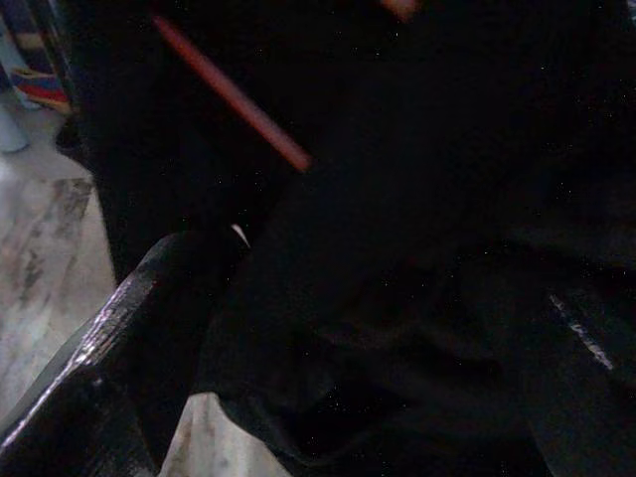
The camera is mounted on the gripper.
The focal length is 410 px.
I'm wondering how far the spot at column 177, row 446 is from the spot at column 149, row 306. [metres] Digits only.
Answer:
0.674
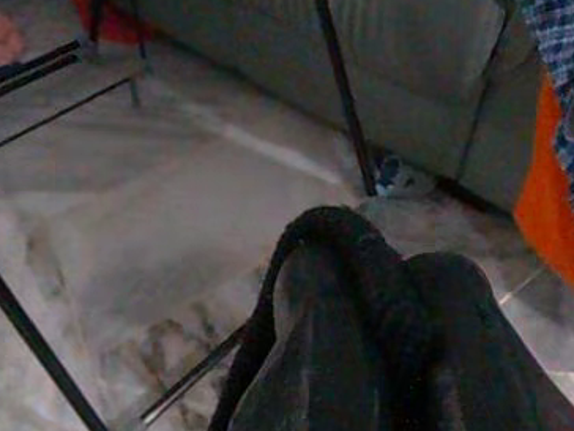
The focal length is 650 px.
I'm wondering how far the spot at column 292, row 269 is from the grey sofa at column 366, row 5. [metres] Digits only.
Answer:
0.830
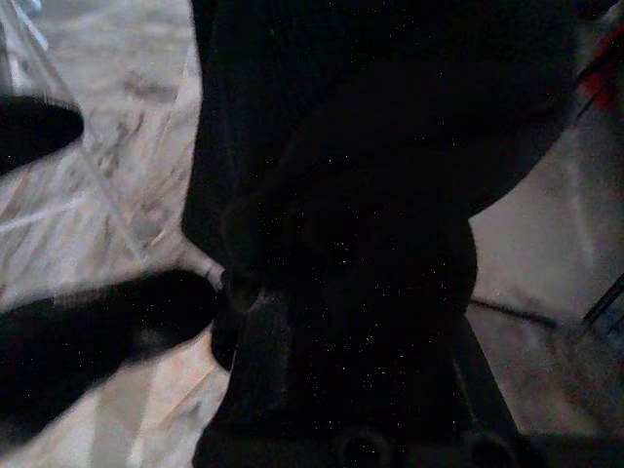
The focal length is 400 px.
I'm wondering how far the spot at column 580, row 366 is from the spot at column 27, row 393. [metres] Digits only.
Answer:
0.852
